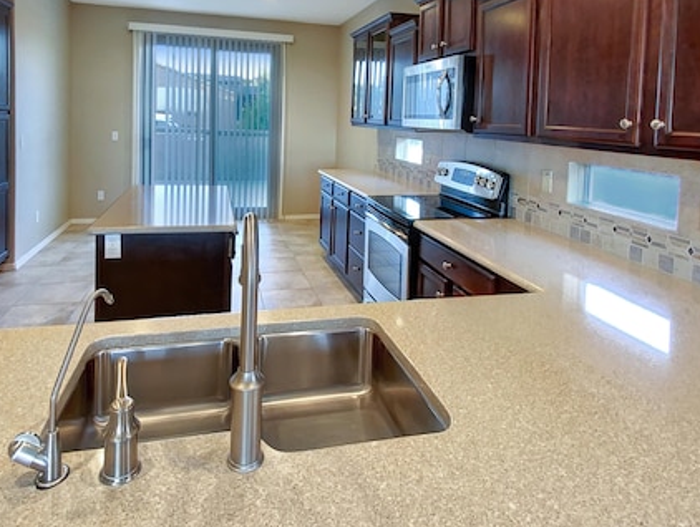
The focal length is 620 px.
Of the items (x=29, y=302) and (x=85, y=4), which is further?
(x=85, y=4)

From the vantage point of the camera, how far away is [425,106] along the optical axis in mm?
3909

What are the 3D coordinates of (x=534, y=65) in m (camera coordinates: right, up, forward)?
(0.80, 0.85, 2.68)

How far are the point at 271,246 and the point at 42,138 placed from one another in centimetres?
262

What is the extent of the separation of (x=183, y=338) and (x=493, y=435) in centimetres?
76

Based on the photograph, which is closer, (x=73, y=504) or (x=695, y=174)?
(x=73, y=504)

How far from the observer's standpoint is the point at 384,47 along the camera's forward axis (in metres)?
5.07

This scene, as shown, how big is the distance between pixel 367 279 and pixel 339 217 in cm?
127

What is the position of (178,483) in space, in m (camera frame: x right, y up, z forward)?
(-0.24, -0.30, 0.84)

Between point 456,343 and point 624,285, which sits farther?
point 624,285

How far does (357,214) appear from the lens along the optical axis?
4.75 meters

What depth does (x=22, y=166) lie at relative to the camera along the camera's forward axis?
5691mm

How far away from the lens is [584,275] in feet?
7.25

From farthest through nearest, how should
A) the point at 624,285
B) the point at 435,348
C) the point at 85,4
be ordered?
the point at 85,4 → the point at 624,285 → the point at 435,348

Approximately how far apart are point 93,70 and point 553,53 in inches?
260

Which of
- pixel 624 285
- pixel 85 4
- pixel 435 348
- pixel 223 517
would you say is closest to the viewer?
pixel 223 517

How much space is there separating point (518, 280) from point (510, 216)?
4.75 ft

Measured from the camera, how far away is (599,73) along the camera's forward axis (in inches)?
82.4

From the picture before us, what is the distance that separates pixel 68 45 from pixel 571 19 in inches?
265

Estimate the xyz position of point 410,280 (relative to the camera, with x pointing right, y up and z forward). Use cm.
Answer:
(32, -9, 330)

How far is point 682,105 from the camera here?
1.73 m

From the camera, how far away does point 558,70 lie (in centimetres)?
234

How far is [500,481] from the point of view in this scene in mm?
884
